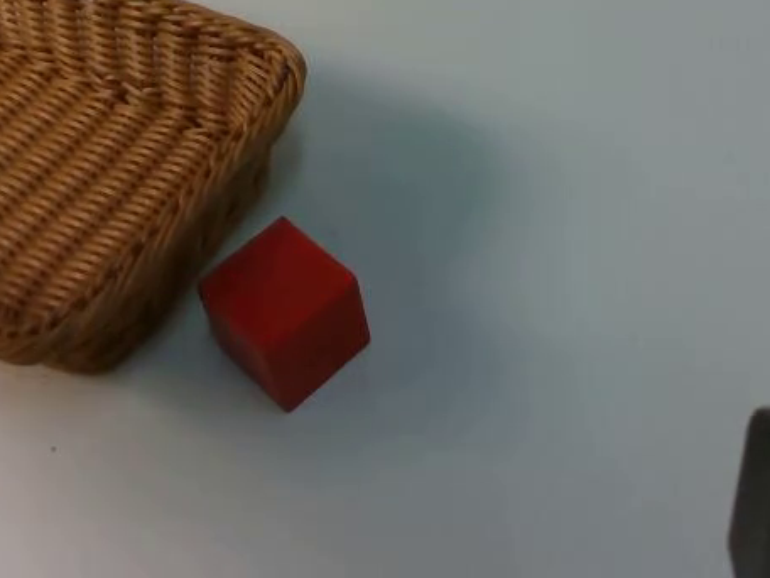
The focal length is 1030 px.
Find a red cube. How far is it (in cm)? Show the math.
Pixel: (281, 298)
Endpoints: (235, 252), (338, 367)
Apparent size = √((338 - 235)² + (367 - 252)²) = 154 px
True size ≈ 6.6 cm
Depth = focal length · true size / apparent size = 1030 · 6.6 / 154 = 44.1 cm
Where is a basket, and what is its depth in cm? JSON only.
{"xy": [85, 120], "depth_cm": 56.0}
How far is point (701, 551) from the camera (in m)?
0.387
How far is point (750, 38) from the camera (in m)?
0.564
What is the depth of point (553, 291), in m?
0.468
